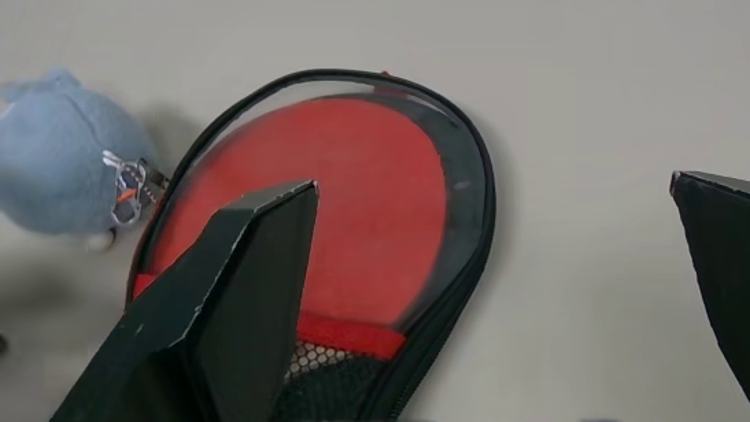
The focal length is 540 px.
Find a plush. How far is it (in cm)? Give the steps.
Position in the image: (77, 159)
Edges: (80, 84), (80, 234)
Size in pixels = 234 − 84 = 150 px
True size ≈ 7.6 cm
Distance = focal length × true size ÷ size in pixels = 540 × 7.6 ÷ 150 = 27.4 cm
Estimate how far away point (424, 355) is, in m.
0.208
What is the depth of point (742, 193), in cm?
8.1
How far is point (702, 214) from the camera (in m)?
0.092
